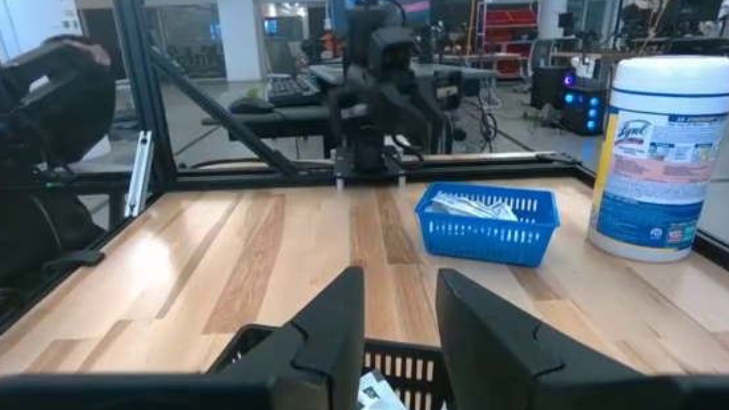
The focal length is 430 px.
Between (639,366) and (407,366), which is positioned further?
(639,366)

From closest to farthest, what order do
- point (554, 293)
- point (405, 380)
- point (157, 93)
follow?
point (405, 380) → point (554, 293) → point (157, 93)

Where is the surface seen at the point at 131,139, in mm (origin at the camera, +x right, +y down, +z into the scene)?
(-408, -115, 750)

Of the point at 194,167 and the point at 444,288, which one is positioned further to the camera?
the point at 194,167

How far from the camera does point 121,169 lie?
758mm

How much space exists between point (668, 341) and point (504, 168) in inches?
17.43

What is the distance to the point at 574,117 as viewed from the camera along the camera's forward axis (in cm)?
337.7

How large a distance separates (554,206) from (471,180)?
0.899ft

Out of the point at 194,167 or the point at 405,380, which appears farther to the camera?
the point at 194,167

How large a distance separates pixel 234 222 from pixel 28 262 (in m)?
0.243

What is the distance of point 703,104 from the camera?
1.307ft

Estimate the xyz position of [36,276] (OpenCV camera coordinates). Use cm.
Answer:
(-38.2, 8.3, 49.6)

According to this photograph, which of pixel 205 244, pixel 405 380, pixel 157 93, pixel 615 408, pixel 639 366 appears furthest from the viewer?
pixel 157 93

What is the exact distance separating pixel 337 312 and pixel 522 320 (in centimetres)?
3.3

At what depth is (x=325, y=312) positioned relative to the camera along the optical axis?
79mm

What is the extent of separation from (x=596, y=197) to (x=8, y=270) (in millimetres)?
679

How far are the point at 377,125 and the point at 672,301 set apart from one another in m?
0.369

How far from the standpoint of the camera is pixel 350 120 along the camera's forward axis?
0.560 m

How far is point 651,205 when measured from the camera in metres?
0.448

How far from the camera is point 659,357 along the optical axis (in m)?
0.335

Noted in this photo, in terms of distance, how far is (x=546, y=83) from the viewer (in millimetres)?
3554

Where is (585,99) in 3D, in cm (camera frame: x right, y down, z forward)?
(167.7, -80.1, 327.5)

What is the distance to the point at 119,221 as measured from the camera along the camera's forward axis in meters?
0.627
